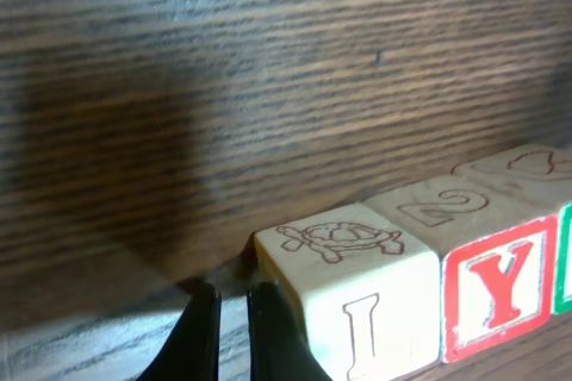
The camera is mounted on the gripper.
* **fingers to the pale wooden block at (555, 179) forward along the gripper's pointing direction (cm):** 1.1
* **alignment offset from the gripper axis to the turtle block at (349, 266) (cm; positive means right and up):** (2.5, 2.0)
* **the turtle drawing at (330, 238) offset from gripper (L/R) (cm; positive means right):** 2.4
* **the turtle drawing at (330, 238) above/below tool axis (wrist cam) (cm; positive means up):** 1.8
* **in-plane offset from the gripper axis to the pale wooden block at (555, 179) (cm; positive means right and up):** (7.9, 2.9)
